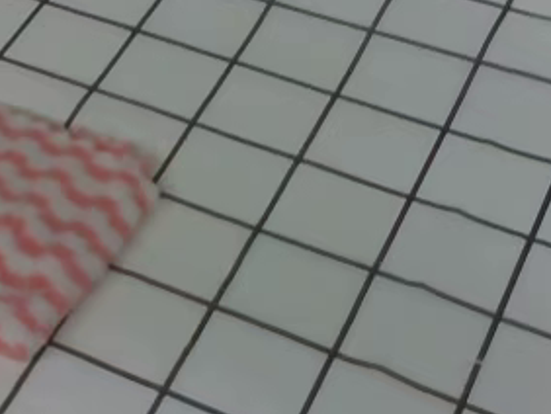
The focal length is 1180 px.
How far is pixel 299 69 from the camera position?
504 mm

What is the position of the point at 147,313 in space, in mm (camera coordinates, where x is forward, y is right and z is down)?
(424, -46, 38)

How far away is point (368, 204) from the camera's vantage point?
0.46m

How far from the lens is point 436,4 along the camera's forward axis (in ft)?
1.73

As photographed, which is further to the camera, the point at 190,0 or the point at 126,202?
the point at 190,0

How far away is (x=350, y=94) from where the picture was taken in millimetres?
495

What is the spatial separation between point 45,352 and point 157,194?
77 mm

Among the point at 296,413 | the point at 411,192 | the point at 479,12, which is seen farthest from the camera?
the point at 479,12

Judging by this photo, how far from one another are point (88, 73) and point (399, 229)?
5.89 inches

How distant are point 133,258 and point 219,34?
126 millimetres

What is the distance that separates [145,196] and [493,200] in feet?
0.43

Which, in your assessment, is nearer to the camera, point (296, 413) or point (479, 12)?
point (296, 413)

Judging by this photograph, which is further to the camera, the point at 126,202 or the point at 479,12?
the point at 479,12

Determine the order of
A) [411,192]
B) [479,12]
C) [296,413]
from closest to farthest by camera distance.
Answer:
[296,413] → [411,192] → [479,12]

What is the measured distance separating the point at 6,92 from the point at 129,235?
3.80 inches

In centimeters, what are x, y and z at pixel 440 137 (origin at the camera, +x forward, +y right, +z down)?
(48.3, 6.5, -2.7)

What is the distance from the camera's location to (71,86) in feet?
1.62

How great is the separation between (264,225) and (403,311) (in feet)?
0.20

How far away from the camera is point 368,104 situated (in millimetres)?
491

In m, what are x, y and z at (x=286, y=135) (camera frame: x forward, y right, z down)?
(0.480, 0.004, -0.029)

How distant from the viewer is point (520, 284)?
437 millimetres

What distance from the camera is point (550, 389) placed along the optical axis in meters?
0.41

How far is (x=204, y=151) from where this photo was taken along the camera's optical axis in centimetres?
47.2
